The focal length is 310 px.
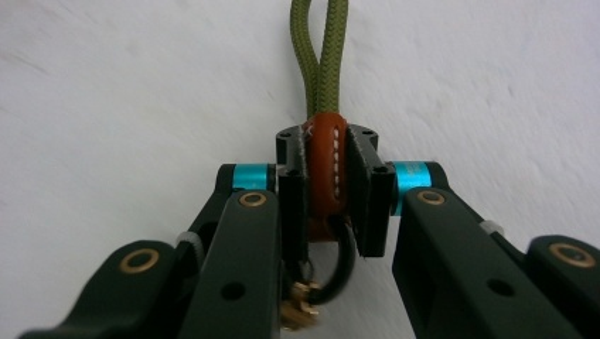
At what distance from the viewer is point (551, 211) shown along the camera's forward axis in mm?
105

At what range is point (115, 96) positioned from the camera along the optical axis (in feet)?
0.43

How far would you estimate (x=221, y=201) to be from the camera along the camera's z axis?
8.5cm

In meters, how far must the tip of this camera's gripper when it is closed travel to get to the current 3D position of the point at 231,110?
0.05

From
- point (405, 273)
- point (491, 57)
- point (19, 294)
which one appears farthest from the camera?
point (491, 57)

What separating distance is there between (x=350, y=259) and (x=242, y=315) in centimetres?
4.5

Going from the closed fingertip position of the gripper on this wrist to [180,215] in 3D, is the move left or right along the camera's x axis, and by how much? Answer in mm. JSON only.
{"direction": "left", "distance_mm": 52}

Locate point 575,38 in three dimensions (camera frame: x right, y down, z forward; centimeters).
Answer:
(11.4, -5.4, 12.7)

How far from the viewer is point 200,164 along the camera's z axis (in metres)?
0.12

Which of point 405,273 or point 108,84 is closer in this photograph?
point 405,273

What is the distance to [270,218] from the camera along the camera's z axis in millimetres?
68

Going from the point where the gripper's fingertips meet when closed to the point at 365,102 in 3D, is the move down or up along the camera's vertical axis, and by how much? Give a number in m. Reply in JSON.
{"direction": "up", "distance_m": 0.033}

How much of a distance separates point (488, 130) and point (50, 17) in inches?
8.01

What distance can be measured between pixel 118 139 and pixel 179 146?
26 millimetres

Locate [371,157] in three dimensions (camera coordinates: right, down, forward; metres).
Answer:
(0.019, -0.003, 0.081)

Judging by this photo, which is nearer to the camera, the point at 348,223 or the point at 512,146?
the point at 348,223

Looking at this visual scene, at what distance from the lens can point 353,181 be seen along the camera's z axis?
0.09 metres

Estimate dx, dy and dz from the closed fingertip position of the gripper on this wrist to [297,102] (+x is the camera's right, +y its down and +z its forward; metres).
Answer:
(-0.009, -0.034, 0.012)

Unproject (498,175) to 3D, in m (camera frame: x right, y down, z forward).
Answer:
(0.071, 0.002, 0.110)

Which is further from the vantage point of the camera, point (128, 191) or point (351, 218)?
point (128, 191)

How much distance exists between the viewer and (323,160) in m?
0.09

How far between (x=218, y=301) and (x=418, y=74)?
115mm

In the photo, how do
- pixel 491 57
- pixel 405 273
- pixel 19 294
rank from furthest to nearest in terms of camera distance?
pixel 491 57, pixel 19 294, pixel 405 273

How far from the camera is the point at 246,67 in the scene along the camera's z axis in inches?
5.18

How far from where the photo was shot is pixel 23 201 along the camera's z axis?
117 millimetres

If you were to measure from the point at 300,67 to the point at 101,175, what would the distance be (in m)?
0.09
